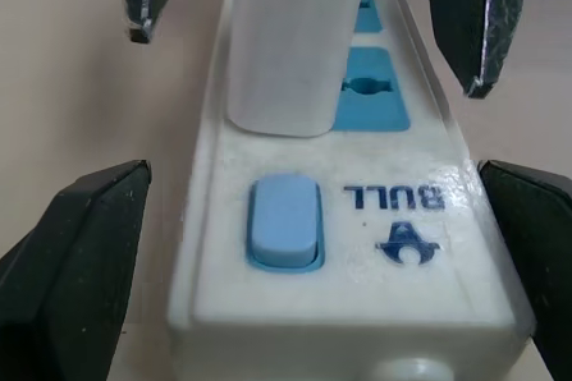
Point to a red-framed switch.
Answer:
no red-framed switch in view
Range to the strip at (367,255)? Answer in millimetres. Digits only.
Answer:
83
Determine the physical width of the blue switch. Answer in millimetres. Digits only.
Answer:
13
